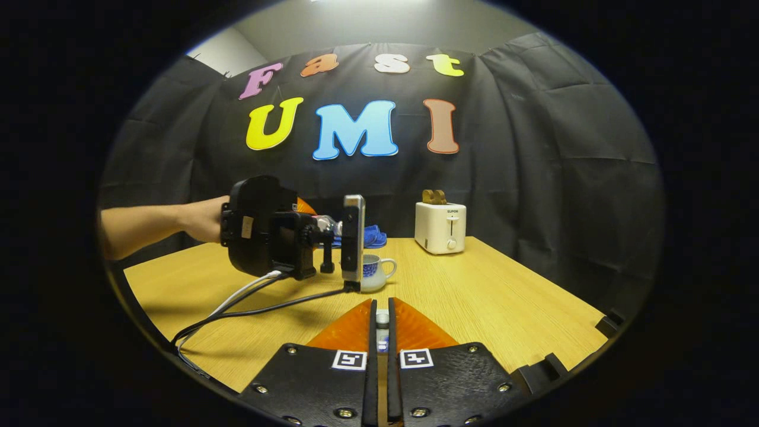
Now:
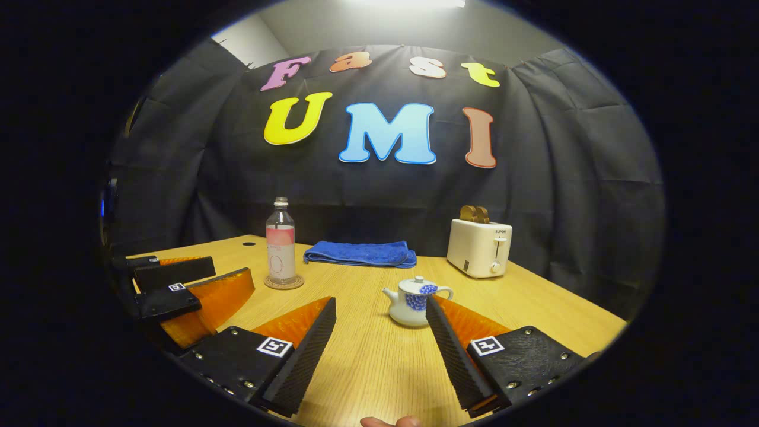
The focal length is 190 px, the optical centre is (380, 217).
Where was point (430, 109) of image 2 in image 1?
[392, 104]
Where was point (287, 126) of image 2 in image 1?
[265, 132]
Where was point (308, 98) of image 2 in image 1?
[282, 105]
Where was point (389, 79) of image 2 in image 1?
[355, 79]
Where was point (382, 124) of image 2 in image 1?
[349, 123]
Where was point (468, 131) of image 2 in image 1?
[429, 122]
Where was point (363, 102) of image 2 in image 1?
[331, 104]
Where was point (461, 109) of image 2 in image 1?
[422, 101]
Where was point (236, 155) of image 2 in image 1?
[224, 161]
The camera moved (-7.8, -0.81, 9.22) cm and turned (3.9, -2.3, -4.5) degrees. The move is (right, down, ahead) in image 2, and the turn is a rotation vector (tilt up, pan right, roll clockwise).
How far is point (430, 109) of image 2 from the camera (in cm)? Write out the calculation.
Match in image 1: (392, 104)
Lens distortion: too large to triangulate
Depth ≈ 63.8 cm
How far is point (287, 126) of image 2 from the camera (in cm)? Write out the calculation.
Match in image 1: (265, 132)
Lens distortion: too large to triangulate
Depth ≈ 64.7 cm
